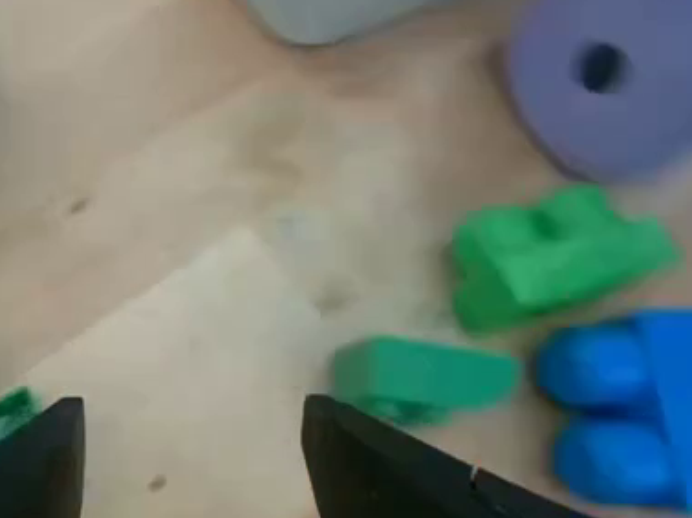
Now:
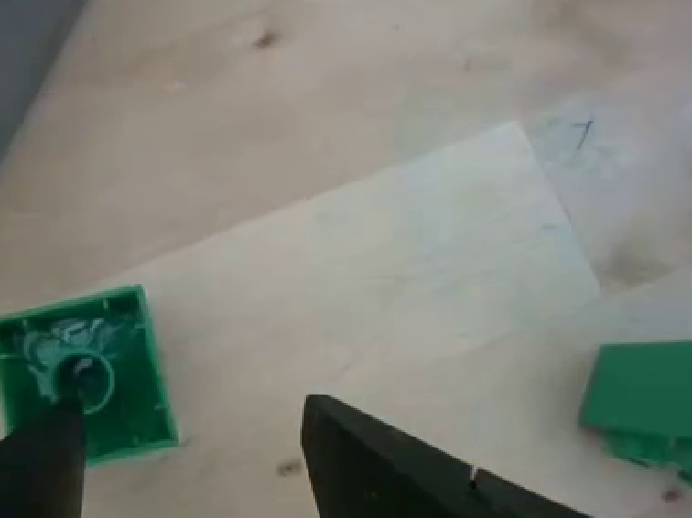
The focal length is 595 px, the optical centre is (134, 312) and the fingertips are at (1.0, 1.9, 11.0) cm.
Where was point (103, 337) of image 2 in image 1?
[10, 426]
